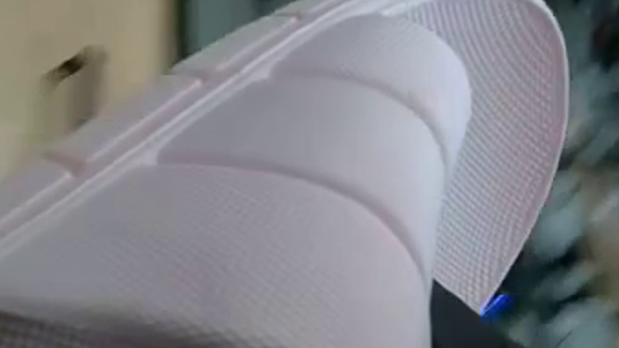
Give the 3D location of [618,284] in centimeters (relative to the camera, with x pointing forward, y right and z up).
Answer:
(329.6, 174.9, -62.9)

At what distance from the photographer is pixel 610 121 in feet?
11.322

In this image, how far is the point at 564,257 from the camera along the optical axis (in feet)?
11.247

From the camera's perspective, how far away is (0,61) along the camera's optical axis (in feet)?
1.760

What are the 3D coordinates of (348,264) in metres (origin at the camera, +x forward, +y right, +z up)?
(0.076, 0.005, -0.012)

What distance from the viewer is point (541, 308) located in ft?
11.115

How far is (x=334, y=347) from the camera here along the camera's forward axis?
0.213 feet

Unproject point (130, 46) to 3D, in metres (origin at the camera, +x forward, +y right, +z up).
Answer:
(0.669, -0.199, 0.142)

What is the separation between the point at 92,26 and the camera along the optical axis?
24.94 inches

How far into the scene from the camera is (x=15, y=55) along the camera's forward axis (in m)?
0.550

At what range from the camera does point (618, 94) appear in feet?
11.355

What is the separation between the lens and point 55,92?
573mm
